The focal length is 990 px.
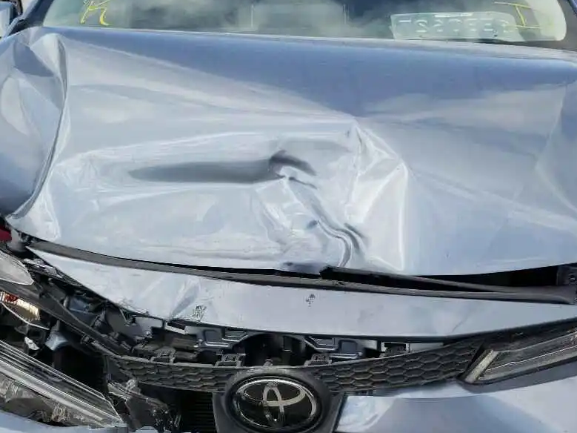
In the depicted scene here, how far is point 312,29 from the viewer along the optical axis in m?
2.82

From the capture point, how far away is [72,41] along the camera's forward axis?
7.72 ft

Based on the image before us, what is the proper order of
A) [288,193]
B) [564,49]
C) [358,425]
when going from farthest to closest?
[564,49], [288,193], [358,425]

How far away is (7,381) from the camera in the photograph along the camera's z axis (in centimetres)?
167

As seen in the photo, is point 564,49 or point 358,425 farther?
point 564,49

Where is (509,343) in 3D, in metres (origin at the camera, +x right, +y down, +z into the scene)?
(0.37, 0.21, 1.65)

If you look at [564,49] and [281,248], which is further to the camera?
[564,49]

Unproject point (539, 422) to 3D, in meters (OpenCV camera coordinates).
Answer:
(0.40, 0.33, 1.55)

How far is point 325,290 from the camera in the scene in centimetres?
166

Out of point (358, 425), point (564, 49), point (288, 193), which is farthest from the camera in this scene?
point (564, 49)

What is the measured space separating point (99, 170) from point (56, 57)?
470 mm

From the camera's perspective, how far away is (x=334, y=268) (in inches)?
67.1

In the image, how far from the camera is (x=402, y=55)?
234 centimetres

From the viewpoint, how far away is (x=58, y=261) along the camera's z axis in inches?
68.8

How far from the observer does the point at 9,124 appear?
214 centimetres

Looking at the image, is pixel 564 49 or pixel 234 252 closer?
pixel 234 252

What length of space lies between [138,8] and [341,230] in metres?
1.42

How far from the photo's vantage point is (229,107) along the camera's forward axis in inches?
82.3

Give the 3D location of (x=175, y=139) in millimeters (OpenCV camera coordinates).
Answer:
(-229, -154, 2015)

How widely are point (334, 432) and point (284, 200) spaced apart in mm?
479

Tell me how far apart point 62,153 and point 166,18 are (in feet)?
3.20

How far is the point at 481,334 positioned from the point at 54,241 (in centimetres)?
77

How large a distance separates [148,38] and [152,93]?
0.27 meters
